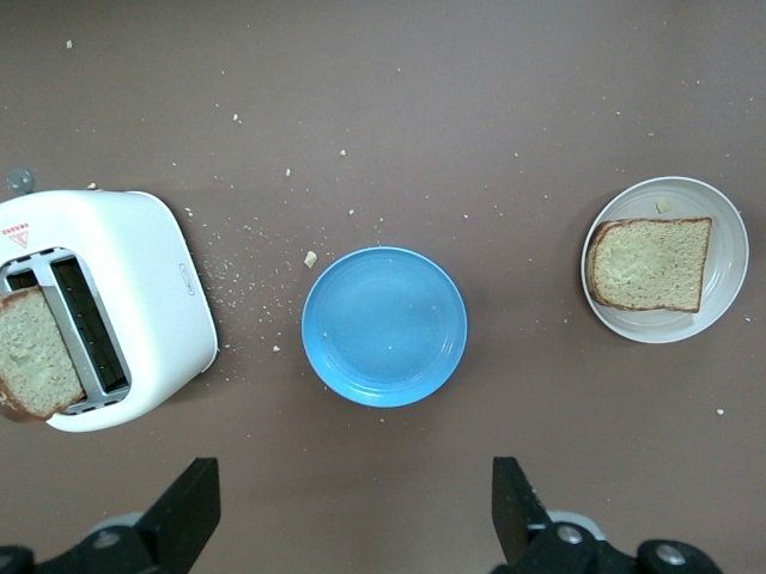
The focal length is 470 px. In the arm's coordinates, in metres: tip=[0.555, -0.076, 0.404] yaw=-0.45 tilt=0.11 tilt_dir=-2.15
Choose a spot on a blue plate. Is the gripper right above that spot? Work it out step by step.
Blue plate: pixel (384, 311)
Going straight down, the gripper lands at: (383, 278)
Gap right in the image ~ 0.001 m
Gap up in the image ~ -0.042 m
Image right, in the arm's axes = (cos(yaw), sin(yaw)) = (cos(-0.45), sin(-0.45)) = (0.900, -0.435)
Image up, in the arm's axes = (-sin(yaw), cos(yaw)) = (0.435, 0.900)
Move = gap right * image right + gap up * image up = 0.001 * (0.900, -0.435) + (-0.042) * (0.435, 0.900) = (-0.017, -0.038) m
New position = tip + move = (0.555, -0.076) + (-0.017, -0.038) = (0.538, -0.114) m
Distance to move = sqrt((-0.017)**2 + (-0.038)**2) = 0.042 m
Lined up (within 0.02 m)? 0.042 >= 0.02, so no
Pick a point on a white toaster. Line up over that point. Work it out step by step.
White toaster: pixel (108, 257)
Going straight down, the gripper lands at: (383, 278)
Gap right in the image ~ -0.239 m
Gap up in the image ~ 0.049 m
Image right, in the arm's axes = (cos(yaw), sin(yaw)) = (cos(-0.45), sin(-0.45)) = (0.900, -0.435)
Image up, in the arm's axes = (-sin(yaw), cos(yaw)) = (0.435, 0.900)
Move = gap right * image right + gap up * image up = -0.239 * (0.900, -0.435) + 0.049 * (0.435, 0.900) = (-0.194, 0.148) m
New position = tip + move = (0.555, -0.076) + (-0.194, 0.148) = (0.361, 0.072) m
Distance to move = sqrt((-0.194)**2 + 0.148**2) = 0.244 m
Already lined up (within 0.02 m)? 0.244 >= 0.02, so no
